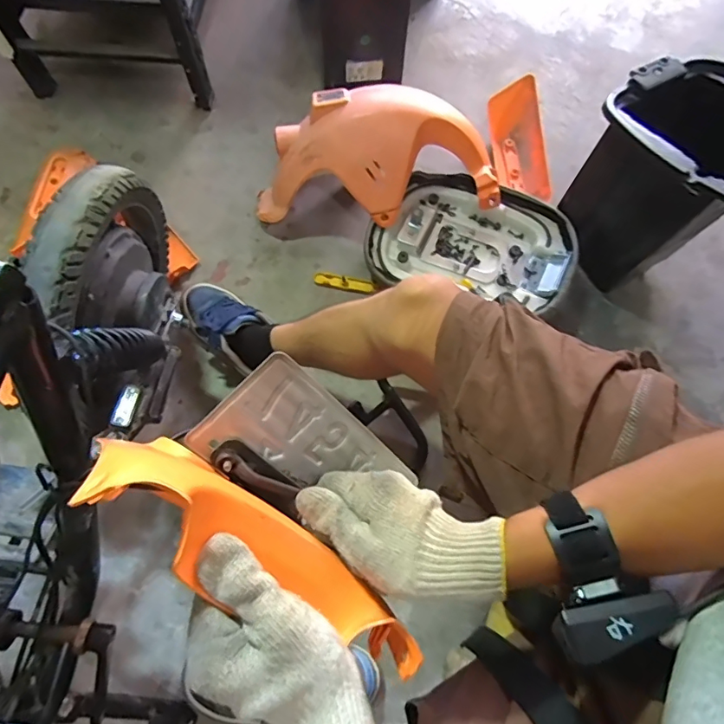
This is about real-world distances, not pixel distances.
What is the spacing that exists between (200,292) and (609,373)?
0.66 m

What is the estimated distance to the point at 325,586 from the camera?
0.32 meters

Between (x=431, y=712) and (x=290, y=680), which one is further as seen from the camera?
(x=431, y=712)

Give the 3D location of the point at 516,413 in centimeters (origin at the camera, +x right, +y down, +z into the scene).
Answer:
(13.2, 4.4, 41.2)

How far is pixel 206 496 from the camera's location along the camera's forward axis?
0.27 metres

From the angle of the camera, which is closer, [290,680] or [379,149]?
[290,680]

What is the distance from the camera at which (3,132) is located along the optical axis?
3.361 feet

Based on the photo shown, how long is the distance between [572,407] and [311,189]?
0.76 m

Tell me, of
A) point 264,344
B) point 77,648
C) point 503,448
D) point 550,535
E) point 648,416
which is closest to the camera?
point 550,535

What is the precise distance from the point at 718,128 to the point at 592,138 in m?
0.35

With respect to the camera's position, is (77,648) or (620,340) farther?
(620,340)

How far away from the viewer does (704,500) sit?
10.94 inches

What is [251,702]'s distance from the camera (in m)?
0.26

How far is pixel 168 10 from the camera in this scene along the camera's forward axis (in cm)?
86.2

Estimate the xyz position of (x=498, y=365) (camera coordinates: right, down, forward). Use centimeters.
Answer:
(11.9, 0.3, 42.1)

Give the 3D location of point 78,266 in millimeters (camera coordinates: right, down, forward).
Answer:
(-308, -104, 523)

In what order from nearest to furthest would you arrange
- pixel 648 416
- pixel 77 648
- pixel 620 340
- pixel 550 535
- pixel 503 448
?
pixel 550 535 → pixel 648 416 → pixel 503 448 → pixel 77 648 → pixel 620 340

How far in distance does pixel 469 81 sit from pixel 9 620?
1.22m

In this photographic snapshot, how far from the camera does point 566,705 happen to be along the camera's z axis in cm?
35.5

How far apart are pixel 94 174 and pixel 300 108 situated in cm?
60.9

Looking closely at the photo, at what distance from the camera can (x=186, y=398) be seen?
2.696 ft

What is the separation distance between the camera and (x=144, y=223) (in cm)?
72.2

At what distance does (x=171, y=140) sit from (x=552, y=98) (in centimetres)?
83.8
